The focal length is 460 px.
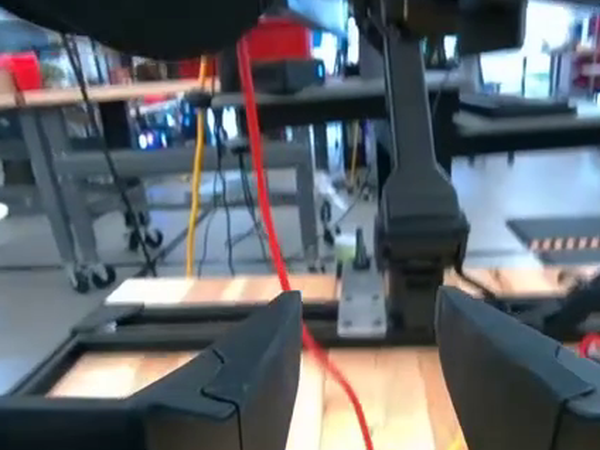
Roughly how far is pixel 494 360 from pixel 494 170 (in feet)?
13.436

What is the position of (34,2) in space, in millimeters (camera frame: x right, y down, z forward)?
(-41, -35, 74)

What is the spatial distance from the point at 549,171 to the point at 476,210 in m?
1.191

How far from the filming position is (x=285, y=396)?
0.087 meters

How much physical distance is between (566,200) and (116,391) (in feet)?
10.309

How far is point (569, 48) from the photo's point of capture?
439.5 centimetres

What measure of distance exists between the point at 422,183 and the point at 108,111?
2428 mm

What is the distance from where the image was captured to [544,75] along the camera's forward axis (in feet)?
14.886

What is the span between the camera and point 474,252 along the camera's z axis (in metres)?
2.268

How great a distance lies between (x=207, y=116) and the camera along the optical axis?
87.7cm

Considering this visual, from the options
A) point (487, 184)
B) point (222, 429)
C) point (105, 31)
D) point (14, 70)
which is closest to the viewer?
point (222, 429)

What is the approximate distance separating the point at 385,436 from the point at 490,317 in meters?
0.309

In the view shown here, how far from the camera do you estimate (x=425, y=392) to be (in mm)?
394

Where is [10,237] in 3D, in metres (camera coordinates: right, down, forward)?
(-2.011, 0.086, 3.306)

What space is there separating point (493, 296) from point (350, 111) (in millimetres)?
420

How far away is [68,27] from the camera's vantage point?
79 millimetres

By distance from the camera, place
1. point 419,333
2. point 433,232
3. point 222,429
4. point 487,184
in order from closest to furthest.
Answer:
point 222,429
point 433,232
point 419,333
point 487,184

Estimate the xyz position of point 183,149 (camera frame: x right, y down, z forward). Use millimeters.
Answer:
(-511, -334, 2066)

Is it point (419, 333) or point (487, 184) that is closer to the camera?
point (419, 333)

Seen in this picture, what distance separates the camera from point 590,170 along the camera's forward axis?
3.535 metres

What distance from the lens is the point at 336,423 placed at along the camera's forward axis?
37.1cm

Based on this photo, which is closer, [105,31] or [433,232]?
[105,31]

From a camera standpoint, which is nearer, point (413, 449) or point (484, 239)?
point (413, 449)
